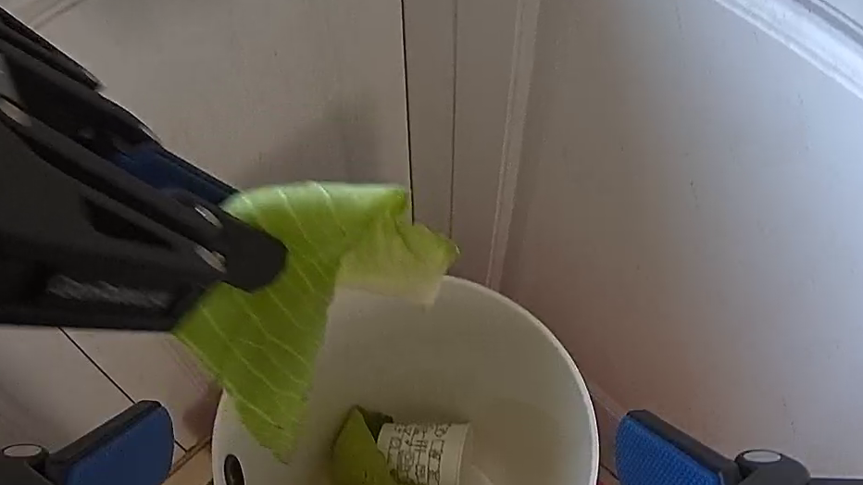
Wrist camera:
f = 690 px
To push the paper cup at (423, 453) toward the leaf at (281, 320), which side of the paper cup at (423, 453) does my hand go on, left or right, from the camera's view?
Answer: Right.
Treated as a south-up map, would the leaf at (281, 320) lie to the north of the paper cup at (423, 453)?
Answer: No.
Which direction, right or left, is a sideways-moving arm going if it passes over the paper cup at (423, 453) before the leaf at (281, 320)?
Answer: Left.
